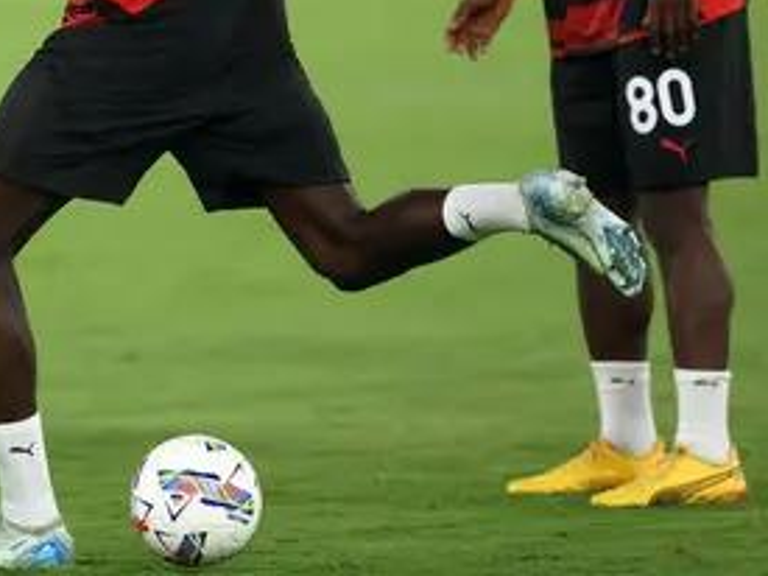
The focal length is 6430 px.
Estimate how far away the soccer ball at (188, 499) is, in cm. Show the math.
Endpoints: (129, 499), (263, 499)
True size ≈ 30.6 cm
Size in the image = 263 - 129 = 134 px
Depth = focal length * true size / size in the image = 6430 * 30.6 / 134 = 1468.3 cm
